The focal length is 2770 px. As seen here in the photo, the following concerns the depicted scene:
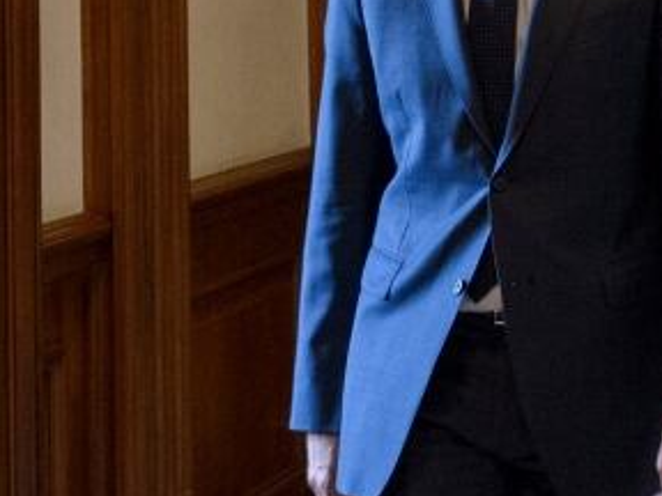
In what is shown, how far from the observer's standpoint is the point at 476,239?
2833 millimetres

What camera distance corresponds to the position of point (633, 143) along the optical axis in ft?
9.43

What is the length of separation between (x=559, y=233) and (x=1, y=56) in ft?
4.65

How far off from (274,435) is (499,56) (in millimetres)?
3011

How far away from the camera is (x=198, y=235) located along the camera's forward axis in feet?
17.2

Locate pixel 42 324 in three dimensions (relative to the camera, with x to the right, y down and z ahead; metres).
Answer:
(-0.45, 0.12, 4.32)

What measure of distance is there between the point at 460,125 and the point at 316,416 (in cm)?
37

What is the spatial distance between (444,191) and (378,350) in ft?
0.59

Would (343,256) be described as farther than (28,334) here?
No

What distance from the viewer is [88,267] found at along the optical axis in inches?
186

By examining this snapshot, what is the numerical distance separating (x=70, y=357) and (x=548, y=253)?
6.70 feet

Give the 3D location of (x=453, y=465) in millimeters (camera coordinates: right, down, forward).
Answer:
(128, 225, 2875)

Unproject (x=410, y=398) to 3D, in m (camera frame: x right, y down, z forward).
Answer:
(0.08, 0.15, 2.85)

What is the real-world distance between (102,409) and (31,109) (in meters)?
0.87

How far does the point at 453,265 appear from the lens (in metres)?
2.85

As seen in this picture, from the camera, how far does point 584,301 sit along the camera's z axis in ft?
9.28

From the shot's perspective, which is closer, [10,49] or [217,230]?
[10,49]

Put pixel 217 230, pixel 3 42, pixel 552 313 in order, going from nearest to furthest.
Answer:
pixel 552 313
pixel 3 42
pixel 217 230

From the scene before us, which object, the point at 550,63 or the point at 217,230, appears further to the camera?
the point at 217,230

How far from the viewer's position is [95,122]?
4741 millimetres

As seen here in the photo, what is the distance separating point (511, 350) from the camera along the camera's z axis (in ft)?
9.24

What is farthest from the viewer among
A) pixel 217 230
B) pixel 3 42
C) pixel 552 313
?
pixel 217 230

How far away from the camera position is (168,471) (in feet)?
16.4
